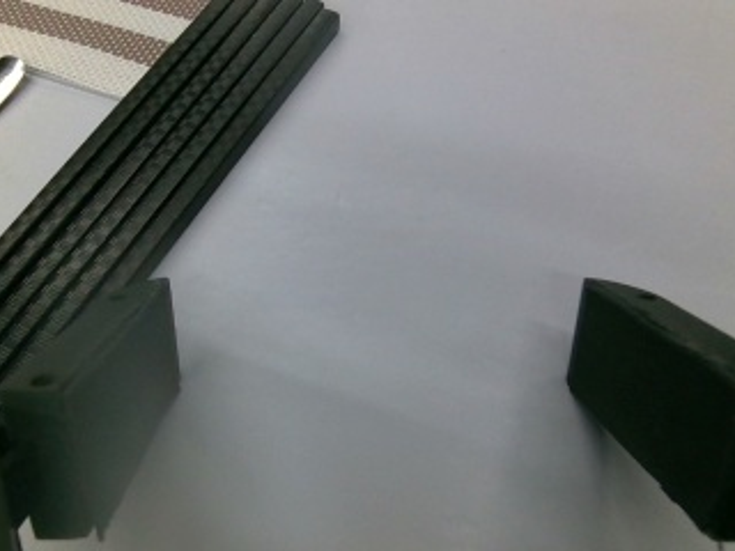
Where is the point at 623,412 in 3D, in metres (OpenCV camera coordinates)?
(0.039, 0.021, 0.080)

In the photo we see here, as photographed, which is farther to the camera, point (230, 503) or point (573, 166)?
point (573, 166)

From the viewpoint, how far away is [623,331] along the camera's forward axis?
7.9 centimetres

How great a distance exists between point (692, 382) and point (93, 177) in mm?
124

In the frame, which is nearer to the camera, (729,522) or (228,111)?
(729,522)

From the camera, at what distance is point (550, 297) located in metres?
0.12

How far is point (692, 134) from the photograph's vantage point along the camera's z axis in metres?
0.14

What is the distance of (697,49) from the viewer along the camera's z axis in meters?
0.16

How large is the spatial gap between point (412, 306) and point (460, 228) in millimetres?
24

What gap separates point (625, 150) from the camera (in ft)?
0.45

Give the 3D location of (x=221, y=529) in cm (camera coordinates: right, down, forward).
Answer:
(-2.6, 4.6, 8.8)

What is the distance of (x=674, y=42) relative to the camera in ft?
0.52

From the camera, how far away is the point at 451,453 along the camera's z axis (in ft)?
0.32

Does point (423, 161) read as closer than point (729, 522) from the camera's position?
No

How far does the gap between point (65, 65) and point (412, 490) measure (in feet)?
0.48

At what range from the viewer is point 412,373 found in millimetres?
105

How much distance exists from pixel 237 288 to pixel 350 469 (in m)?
0.04
